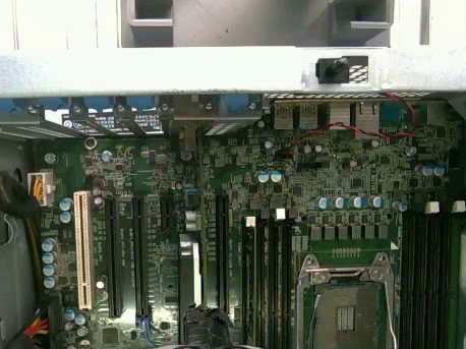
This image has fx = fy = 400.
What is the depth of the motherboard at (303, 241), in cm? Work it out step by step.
True span ~ 31.1 cm
Endpoints: (41, 236), (449, 245)
Span in pixels = sqrt((449 - 41)**2 + (245 - 236)**2) = 408 px
Depth = focal length * true span / span in pixels = 400 * 31.1 / 408 = 30.5 cm
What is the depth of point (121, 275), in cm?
30.2
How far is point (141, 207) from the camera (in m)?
0.30
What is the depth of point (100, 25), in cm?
31.1
